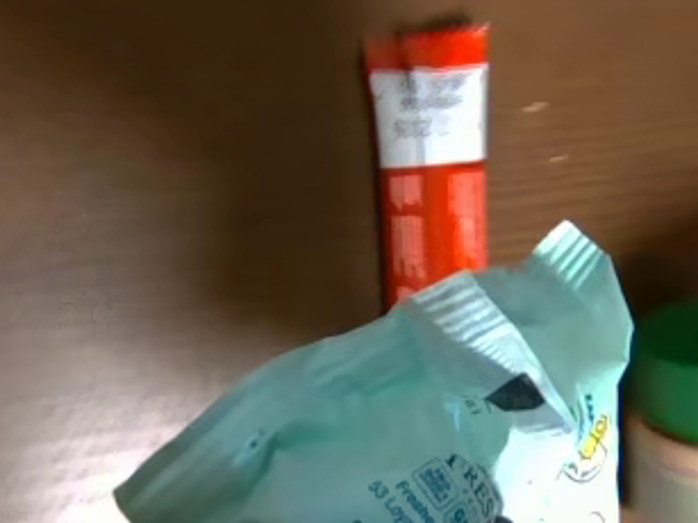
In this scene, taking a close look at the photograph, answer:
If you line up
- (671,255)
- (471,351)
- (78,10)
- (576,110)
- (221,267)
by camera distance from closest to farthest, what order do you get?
(471,351), (78,10), (221,267), (576,110), (671,255)

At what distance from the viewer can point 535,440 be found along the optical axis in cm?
10.0

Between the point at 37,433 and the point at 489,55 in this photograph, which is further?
the point at 489,55

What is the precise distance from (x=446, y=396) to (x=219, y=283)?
0.110m

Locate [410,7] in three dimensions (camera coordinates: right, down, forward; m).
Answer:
(0.017, -0.067, 0.199)

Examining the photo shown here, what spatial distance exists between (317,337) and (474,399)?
11.3 centimetres

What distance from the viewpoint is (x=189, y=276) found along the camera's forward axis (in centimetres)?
19.1

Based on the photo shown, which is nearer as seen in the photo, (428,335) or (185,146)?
(428,335)

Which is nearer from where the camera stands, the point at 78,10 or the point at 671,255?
the point at 78,10

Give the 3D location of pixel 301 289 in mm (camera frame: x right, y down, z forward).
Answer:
(-12, 8, 202)

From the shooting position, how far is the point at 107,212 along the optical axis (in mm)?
181

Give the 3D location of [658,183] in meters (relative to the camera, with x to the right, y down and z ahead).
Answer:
(0.103, -0.026, 0.240)

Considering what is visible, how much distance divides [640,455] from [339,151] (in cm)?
13.2

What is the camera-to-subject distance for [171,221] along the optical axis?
0.613 feet

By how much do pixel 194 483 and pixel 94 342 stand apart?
0.106 meters

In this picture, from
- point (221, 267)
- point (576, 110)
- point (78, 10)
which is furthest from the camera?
point (576, 110)

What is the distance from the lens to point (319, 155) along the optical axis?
0.197 meters

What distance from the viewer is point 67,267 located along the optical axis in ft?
0.591

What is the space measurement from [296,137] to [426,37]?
0.142 ft

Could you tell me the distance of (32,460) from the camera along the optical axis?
0.185m

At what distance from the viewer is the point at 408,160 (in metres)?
0.196

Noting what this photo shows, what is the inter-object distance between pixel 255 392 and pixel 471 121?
12.7cm

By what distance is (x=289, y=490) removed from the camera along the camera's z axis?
85mm
